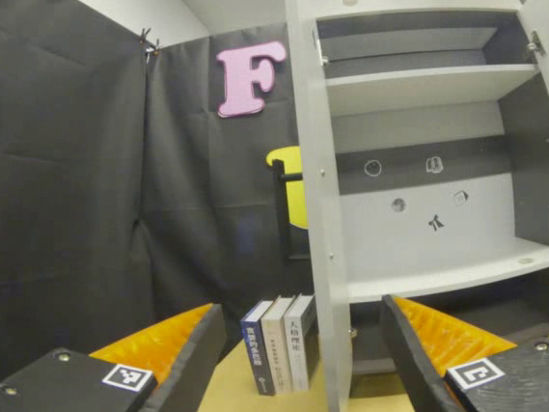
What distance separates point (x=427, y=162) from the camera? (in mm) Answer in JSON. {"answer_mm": 676}
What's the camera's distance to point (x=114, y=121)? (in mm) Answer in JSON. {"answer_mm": 1116}
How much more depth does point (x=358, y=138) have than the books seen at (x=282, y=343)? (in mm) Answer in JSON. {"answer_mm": 290}
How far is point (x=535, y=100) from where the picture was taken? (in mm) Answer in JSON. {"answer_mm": 455}
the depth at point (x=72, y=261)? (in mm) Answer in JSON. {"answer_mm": 966}
